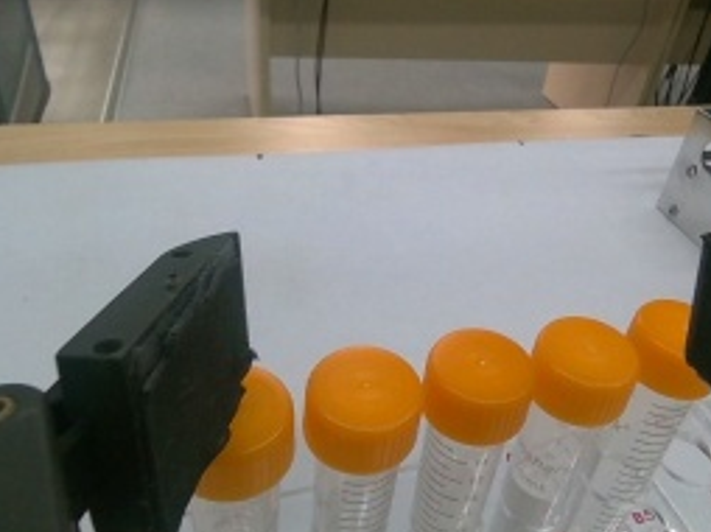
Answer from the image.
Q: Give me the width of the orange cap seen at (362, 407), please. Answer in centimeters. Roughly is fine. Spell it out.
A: two centimetres
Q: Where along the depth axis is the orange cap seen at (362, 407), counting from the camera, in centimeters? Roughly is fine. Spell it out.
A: ten centimetres
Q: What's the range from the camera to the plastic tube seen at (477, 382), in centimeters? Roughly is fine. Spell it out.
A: eleven centimetres
